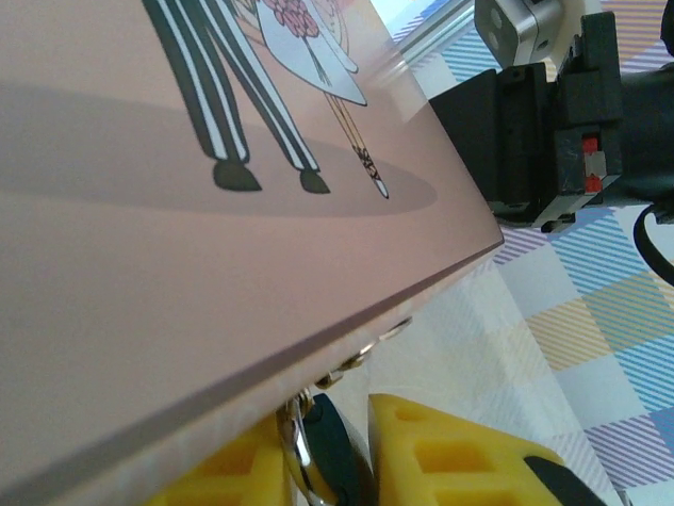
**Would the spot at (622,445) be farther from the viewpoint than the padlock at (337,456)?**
yes

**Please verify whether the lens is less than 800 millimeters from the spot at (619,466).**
yes

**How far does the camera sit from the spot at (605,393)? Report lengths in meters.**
0.591 meters

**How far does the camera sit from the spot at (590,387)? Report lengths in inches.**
23.6 inches

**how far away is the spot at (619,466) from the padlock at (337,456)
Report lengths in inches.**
27.6 inches

